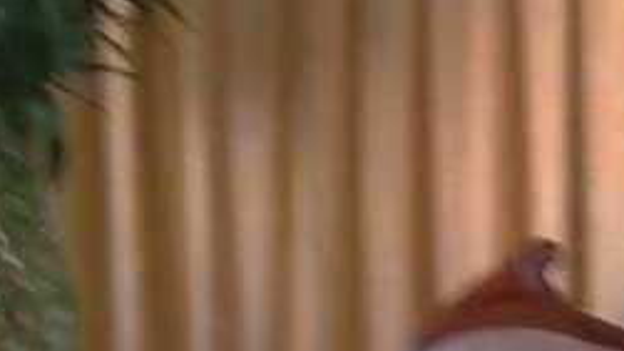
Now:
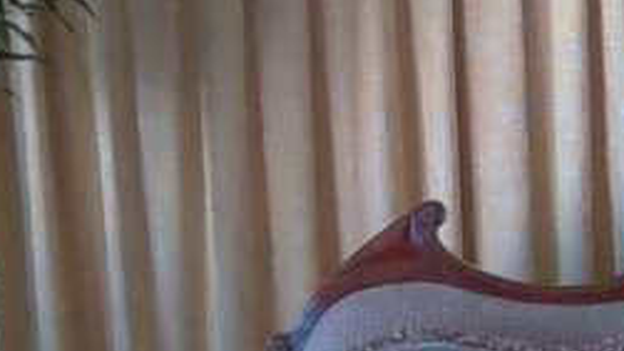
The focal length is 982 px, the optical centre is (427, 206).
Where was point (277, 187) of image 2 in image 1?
[373, 217]
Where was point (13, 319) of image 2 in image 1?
[95, 345]
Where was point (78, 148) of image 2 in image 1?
[168, 168]
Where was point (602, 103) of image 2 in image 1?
out of view
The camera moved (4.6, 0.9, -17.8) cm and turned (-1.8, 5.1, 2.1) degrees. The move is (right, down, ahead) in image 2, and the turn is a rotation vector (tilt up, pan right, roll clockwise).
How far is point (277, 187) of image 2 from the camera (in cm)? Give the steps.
Match in image 1: (373, 217)
Lens distortion: small
Corrected for the turn = (373, 217) rotated by (1.8, -5.1, -2.1) degrees = (285, 190)
Parallax in x = 285 − 277 = 8 px, too small to triangulate
Depth ≈ 255.2 cm
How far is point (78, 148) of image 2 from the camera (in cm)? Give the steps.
Match in image 1: (168, 168)
Lens distortion: small
Corrected for the turn = (168, 168) rotated by (1.8, -5.1, -2.1) degrees = (70, 147)
Parallax in x = 70 − 78 = -8 px, too small to triangulate
Depth ≈ 253.3 cm
